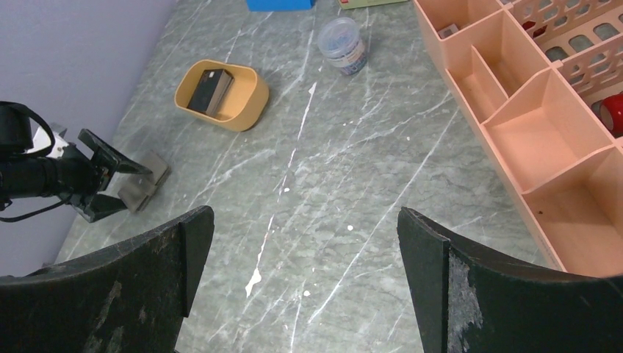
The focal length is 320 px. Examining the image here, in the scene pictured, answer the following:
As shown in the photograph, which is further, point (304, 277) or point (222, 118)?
point (222, 118)

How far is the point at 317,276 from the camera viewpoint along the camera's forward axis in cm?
38.7

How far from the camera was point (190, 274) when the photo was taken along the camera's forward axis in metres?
0.123

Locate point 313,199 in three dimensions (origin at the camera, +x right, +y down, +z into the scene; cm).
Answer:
(-0.5, 3.3, 42.7)

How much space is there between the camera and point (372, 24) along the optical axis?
1.597 ft

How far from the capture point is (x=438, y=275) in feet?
0.322

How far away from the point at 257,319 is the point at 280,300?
0.132 feet

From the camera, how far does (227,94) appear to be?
577 millimetres

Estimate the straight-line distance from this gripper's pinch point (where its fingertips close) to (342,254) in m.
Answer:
0.248

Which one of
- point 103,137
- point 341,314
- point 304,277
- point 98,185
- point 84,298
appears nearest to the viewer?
point 84,298

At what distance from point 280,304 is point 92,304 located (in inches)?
13.90

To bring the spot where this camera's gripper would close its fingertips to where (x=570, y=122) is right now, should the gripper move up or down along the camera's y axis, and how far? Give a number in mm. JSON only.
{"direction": "up", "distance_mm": 64}

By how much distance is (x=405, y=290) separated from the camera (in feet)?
1.109

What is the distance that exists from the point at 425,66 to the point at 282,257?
315 millimetres

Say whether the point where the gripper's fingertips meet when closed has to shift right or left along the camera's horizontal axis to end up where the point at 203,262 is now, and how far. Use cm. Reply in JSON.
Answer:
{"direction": "left", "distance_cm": 4.4}

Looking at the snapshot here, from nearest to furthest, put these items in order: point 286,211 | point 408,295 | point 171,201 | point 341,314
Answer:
1. point 408,295
2. point 341,314
3. point 286,211
4. point 171,201

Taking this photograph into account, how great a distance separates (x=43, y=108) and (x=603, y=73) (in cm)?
87.6

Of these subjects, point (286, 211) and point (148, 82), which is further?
point (148, 82)

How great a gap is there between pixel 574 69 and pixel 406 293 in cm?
26.1

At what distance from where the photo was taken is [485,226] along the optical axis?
12.78 inches

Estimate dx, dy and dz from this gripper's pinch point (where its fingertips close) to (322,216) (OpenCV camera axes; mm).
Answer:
(12, 35, 263)

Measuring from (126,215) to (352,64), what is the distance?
49.5cm

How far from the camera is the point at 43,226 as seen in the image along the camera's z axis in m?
0.647

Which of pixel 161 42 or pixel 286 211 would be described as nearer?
pixel 286 211

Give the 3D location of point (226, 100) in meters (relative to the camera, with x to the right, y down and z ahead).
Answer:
(-0.163, -0.134, 0.574)

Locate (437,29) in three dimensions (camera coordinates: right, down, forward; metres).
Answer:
(0.154, -0.187, 0.405)

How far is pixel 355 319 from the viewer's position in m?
0.350
